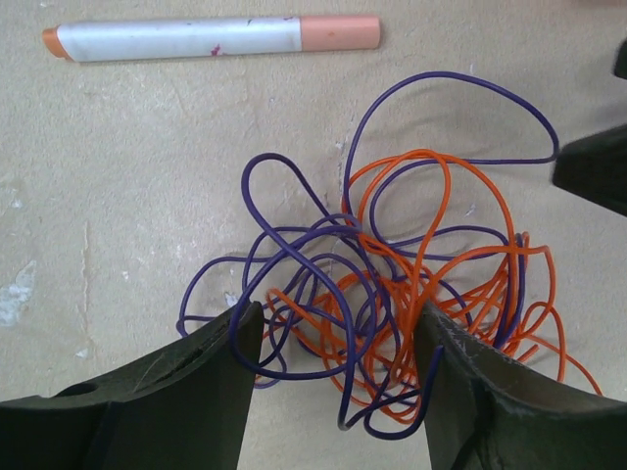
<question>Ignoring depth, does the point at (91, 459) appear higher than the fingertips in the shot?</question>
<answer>no</answer>
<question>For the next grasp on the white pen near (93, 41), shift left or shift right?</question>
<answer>left</answer>
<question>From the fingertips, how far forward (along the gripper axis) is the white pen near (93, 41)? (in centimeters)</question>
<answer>7.3</answer>
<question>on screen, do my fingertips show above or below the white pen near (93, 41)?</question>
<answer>below</answer>
